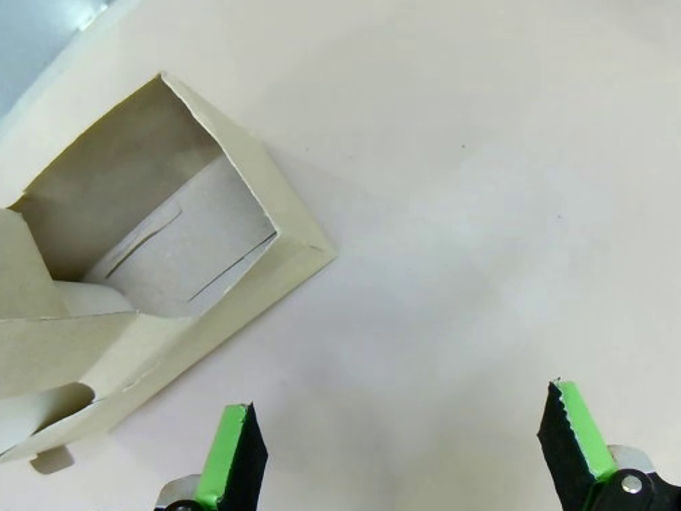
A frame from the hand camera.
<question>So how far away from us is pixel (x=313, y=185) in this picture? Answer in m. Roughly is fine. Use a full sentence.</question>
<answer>Relative to the camera, pixel (x=313, y=185) sits at a depth of 0.25 m.</answer>
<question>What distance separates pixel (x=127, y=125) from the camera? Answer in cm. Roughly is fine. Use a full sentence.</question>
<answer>Along the camera's viewing axis, pixel (x=127, y=125) is 19 cm out.</answer>
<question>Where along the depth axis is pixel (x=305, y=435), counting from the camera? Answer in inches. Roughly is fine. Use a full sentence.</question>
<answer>Measured from the camera, pixel (x=305, y=435) is 9 in away.</answer>
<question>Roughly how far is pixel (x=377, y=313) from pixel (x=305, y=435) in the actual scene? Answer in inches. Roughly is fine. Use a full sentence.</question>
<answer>Pixel (x=377, y=313) and pixel (x=305, y=435) sit about 3 in from each other.</answer>
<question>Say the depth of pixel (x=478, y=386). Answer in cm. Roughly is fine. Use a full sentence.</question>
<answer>Measured from the camera, pixel (x=478, y=386) is 23 cm away.</answer>
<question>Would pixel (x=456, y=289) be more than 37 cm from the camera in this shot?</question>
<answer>No</answer>
